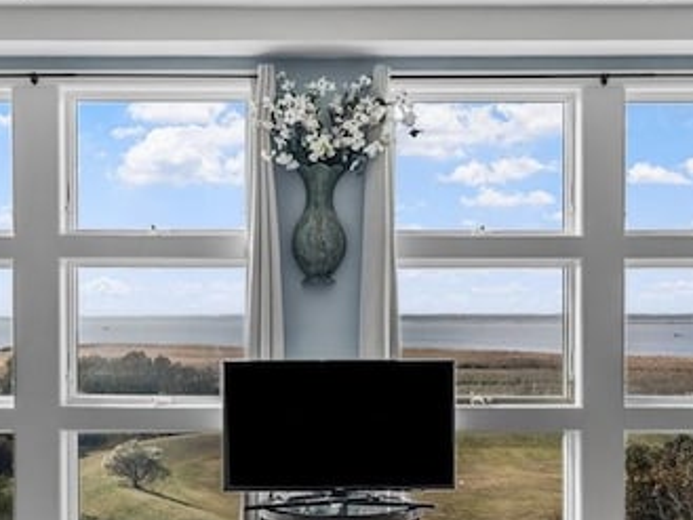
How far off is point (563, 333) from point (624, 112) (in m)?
1.02

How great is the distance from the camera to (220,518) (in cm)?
542

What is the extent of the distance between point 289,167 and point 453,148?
80 cm

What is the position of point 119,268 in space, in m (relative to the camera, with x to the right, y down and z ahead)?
(-1.04, 0.04, 5.47)

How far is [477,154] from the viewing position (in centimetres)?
555

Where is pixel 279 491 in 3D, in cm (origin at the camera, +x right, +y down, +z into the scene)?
(-27, 93, 477)

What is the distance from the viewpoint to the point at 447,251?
5.42 meters

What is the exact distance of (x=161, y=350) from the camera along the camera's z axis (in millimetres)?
5443

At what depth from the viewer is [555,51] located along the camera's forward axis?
535cm

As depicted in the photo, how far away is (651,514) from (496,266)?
1340 mm

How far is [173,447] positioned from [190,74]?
167 centimetres

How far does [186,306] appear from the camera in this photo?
17.9ft

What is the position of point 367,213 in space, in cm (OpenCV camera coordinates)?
(9, -20, 529)

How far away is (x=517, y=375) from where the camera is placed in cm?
546

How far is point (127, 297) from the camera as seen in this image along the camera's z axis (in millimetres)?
5469

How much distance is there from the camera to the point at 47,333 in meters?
5.32

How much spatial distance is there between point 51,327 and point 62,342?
9 centimetres

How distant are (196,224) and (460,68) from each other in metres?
1.37
